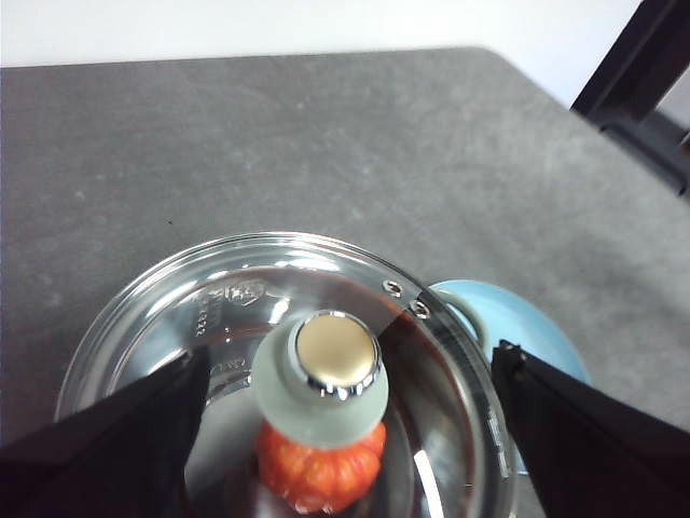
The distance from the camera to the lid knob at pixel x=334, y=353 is 22.9 centimeters.
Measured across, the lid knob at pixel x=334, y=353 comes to 4.3 centimeters.
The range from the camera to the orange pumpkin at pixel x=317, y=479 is 28.0 centimeters.
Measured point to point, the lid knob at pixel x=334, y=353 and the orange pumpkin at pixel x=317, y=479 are 9.7 centimeters apart.
